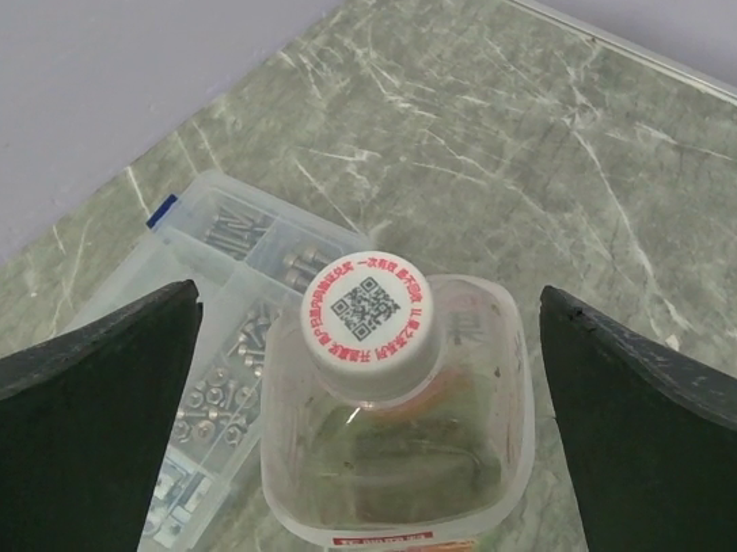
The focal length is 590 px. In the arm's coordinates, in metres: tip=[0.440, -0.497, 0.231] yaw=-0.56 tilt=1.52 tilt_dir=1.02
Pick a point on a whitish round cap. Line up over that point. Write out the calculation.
Whitish round cap: at (371, 338)
Spot straight below the gripper: (368, 298)
Offset right in the image ≈ 0.004 m
Offset up in the image ≈ -0.021 m
Image right, in the arm's axes = (cos(yaw), sin(yaw)) = (cos(-0.56), sin(-0.56)) = (0.847, -0.531)
Image up, in the arm's axes = (-sin(yaw), cos(yaw)) = (0.531, 0.847)
Move = offset right · image right + offset up · image up = 0.004 · (0.847, -0.531) + (-0.021) · (0.531, 0.847) = (-0.008, -0.020) m
Target = tip + move = (0.440, -0.497) + (-0.008, -0.020) = (0.432, -0.517) m
Length of the move = √((-0.008)² + (-0.020)²) = 0.022 m
Already lined up (within 0.02 m)? 0.022 ≥ 0.02, so no
